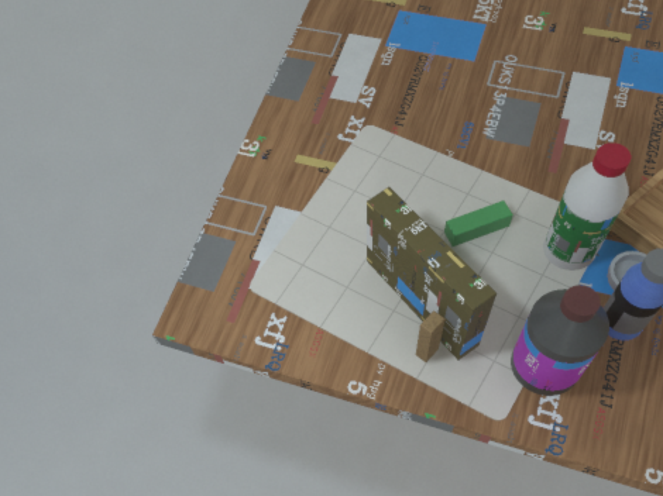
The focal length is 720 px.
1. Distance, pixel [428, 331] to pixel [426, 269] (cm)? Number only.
6
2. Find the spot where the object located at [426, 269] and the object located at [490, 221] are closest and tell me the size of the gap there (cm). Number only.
6
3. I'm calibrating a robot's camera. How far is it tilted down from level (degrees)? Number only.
58
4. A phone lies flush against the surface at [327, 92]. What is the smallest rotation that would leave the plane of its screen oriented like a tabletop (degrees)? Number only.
0
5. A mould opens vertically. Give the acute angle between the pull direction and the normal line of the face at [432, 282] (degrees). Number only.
90
